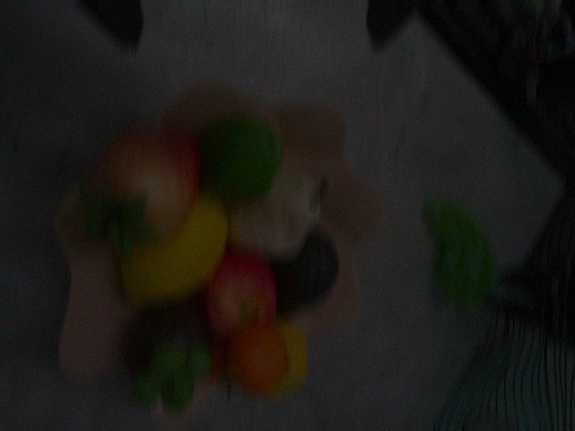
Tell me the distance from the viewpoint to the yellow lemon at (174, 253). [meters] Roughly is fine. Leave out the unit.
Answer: 0.18
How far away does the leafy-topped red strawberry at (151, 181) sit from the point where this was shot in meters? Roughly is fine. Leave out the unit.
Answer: 0.12
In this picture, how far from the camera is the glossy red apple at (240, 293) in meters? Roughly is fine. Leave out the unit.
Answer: 0.22
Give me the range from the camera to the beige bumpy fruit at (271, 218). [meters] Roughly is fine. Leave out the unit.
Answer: 0.20
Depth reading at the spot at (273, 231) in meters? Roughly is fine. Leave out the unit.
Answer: 0.21
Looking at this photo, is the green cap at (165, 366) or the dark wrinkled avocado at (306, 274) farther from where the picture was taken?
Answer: dark wrinkled avocado
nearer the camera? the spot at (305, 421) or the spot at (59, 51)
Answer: spot at (59, 51)
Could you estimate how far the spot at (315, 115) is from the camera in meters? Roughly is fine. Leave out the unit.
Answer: 0.21
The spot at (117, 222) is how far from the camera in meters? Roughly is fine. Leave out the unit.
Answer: 0.13
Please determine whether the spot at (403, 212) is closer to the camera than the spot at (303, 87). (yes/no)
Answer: no
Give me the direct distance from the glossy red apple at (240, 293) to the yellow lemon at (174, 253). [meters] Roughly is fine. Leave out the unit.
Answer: 0.06
